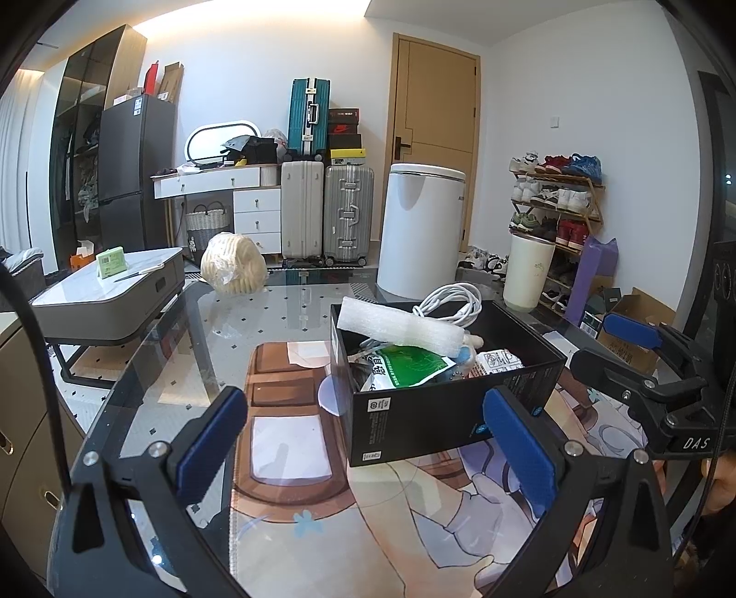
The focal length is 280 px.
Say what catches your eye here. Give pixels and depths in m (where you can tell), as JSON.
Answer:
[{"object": "green-and-white packet", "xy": [405, 365], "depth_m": 0.203}, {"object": "cream tumbler", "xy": [527, 271], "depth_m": 0.419}, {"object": "coiled white cable", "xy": [452, 295]}, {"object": "white foam block", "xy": [400, 325], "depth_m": 0.198}, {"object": "black cardboard box", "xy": [427, 413], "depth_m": 0.165}, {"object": "low side table", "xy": [111, 294]}]

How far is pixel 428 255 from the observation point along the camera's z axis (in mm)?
451

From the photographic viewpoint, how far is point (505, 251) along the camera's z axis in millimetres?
2188

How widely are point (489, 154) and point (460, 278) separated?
2289 mm

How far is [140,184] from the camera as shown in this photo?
1.42 meters

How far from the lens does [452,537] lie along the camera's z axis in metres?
0.12

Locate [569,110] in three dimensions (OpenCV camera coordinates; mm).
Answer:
(1392, -1339, 1201)

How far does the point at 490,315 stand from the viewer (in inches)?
11.12

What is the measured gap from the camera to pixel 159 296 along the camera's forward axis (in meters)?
0.86

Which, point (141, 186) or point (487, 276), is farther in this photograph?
point (141, 186)

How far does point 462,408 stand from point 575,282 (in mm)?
1562

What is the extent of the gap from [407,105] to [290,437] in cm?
266.5

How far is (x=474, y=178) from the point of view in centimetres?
246.3

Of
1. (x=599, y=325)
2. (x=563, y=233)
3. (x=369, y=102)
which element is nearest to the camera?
(x=599, y=325)

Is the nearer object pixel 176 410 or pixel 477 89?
pixel 176 410

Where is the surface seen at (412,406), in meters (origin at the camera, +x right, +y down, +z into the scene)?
(0.027, 0.060, 0.159)

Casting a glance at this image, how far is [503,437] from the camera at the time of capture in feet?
0.28

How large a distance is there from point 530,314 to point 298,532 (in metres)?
0.47
